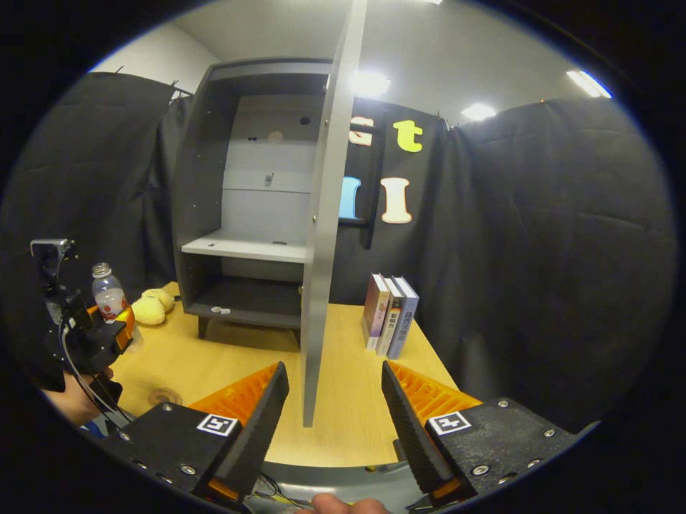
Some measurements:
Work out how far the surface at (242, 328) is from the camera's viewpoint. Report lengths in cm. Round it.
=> Approximately 66 centimetres.
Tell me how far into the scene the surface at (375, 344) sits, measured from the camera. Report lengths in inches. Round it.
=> I'd estimate 25 inches.
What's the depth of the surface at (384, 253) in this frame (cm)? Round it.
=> 121 centimetres, roughly.
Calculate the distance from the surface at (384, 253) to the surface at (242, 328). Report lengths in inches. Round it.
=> About 32 inches apart.
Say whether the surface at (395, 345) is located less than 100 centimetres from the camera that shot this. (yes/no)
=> yes
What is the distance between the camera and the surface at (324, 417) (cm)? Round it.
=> It's 38 centimetres away.
